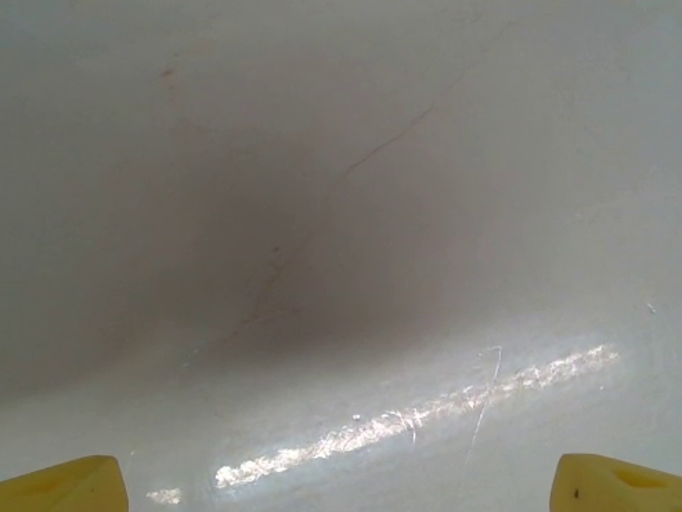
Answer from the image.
depth at point [642, 50] - 13.6 cm
direct distance point [428, 442]–point [163, 349] - 7.2 cm
depth at point [428, 442] - 14.2 cm
straight-line distance point [307, 401] to point [10, 6] - 10.9 cm
camera-to-point [253, 57] distance - 12.2 cm
viewer distance to point [163, 349] - 12.7 cm
point [472, 180] z-depth - 13.4 cm
